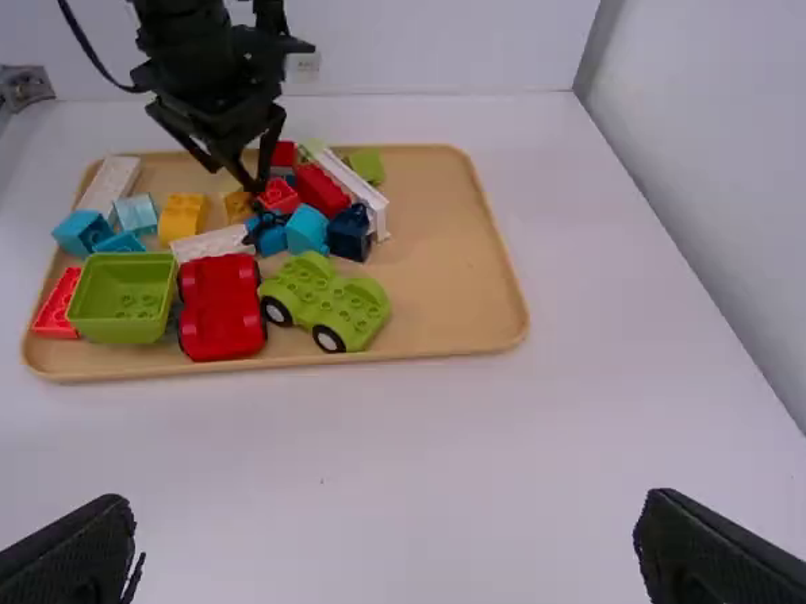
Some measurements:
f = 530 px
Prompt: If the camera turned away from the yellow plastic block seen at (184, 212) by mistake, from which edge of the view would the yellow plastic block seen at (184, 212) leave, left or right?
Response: left

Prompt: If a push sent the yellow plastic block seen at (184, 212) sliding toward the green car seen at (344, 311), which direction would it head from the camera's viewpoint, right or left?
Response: right

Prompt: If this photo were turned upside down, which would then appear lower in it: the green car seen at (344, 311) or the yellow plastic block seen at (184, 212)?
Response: the yellow plastic block

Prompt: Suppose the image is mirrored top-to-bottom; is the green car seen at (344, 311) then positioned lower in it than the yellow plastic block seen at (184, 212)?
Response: no

